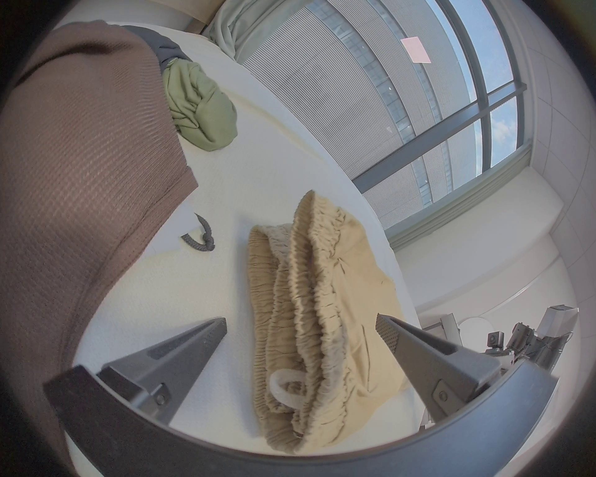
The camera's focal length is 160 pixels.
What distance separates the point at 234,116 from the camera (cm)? roughly 14.8 cm
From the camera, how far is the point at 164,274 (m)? roughly 0.070 m
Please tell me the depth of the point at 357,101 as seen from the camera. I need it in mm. roughly 887 mm
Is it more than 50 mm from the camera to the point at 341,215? yes
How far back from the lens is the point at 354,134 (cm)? roughly 108.5 cm
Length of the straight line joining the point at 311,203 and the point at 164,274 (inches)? roughly 3.7 in
